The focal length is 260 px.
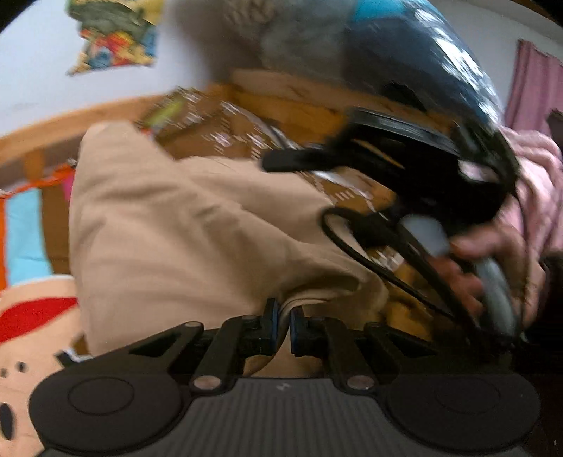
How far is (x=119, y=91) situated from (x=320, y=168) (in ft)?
2.021

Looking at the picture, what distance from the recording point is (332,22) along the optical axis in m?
0.332

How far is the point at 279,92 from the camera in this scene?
0.568 meters

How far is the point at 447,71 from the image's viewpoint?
0.283m

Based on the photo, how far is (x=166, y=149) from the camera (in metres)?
0.461

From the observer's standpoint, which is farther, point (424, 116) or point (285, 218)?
point (424, 116)

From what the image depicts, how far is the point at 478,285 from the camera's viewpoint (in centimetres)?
13.3

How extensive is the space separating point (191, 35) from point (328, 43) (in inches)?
16.45

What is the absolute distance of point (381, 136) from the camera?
14.1 cm

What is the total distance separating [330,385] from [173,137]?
53.7 centimetres

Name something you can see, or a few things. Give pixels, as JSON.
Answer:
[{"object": "wooden bed rail", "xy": [46, 137]}, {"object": "beige garment", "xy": [183, 225]}]

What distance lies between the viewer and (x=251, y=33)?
0.454 m

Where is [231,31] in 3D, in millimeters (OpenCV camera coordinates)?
(-157, -638, 581)

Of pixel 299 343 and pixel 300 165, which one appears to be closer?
pixel 299 343

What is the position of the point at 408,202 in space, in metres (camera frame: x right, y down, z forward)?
(0.090, -0.030, 0.173)

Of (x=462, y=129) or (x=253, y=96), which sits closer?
(x=462, y=129)

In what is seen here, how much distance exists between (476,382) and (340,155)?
0.147 meters

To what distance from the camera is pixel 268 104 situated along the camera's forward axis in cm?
57.4
